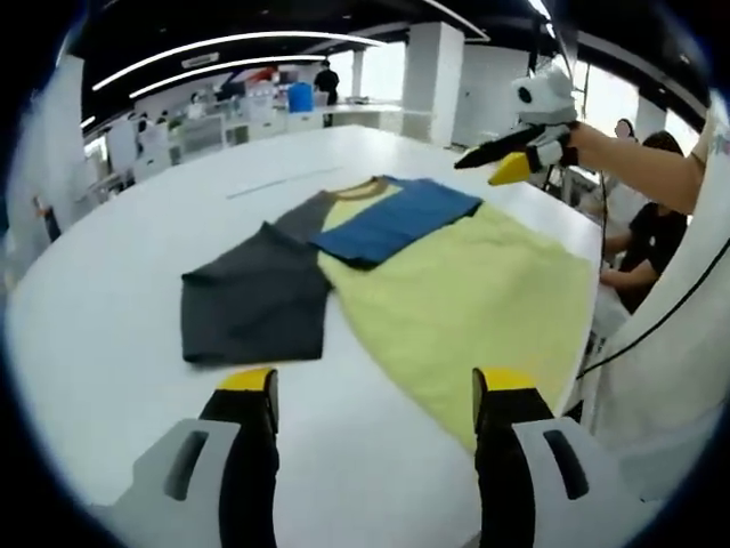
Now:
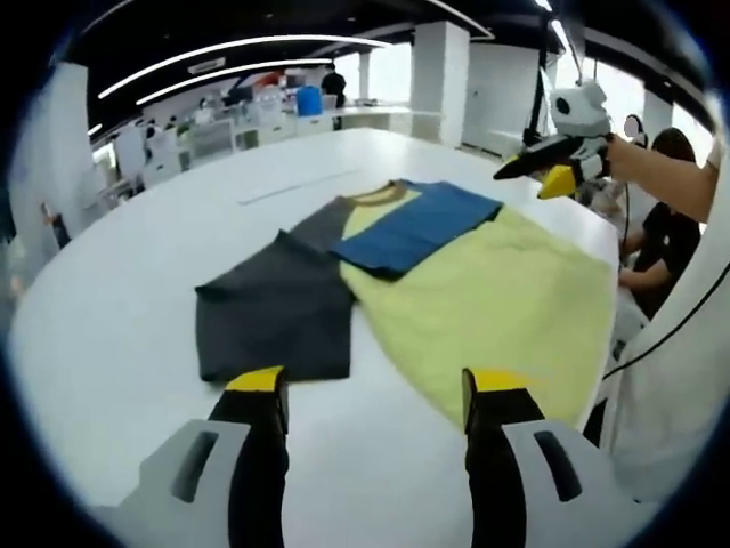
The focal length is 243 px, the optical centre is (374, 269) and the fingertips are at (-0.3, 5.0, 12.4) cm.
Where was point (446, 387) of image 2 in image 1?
[415, 371]
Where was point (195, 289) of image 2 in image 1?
[182, 276]
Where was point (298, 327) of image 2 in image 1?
[276, 312]
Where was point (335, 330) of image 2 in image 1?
[310, 315]
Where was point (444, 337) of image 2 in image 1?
[415, 325]
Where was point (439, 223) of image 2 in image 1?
[417, 217]
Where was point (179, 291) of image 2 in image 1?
[166, 280]
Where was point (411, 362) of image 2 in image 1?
[383, 348]
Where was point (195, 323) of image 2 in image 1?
[180, 308]
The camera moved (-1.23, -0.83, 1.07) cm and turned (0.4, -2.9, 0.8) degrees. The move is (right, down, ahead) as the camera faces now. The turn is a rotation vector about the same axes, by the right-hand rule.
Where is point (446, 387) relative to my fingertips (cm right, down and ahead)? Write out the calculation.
Match in image 1: (415, 371)
Lens distortion: too large to triangulate
Depth by eye ≈ 16.2 cm
Right of the camera ≈ 5.4 cm
Down from the camera ≈ 8.9 cm
Offset = (right, down, depth) - fingertips = (5.4, 8.9, 16.2) - (-0.3, 5.0, 12.4) = (5.7, 3.9, 3.8) cm
Between the fingers? no
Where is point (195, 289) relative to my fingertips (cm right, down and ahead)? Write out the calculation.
Match in image 1: (182, 276)
Lens distortion: too large to triangulate
Depth by eye ≈ 21.6 cm
Right of the camera ≈ -20.0 cm
Down from the camera ≈ 2.2 cm
Offset = (right, down, depth) - fingertips = (-20.0, 2.2, 21.6) - (-0.3, 5.0, 12.4) = (-19.7, -2.8, 9.2) cm
Between the fingers? no
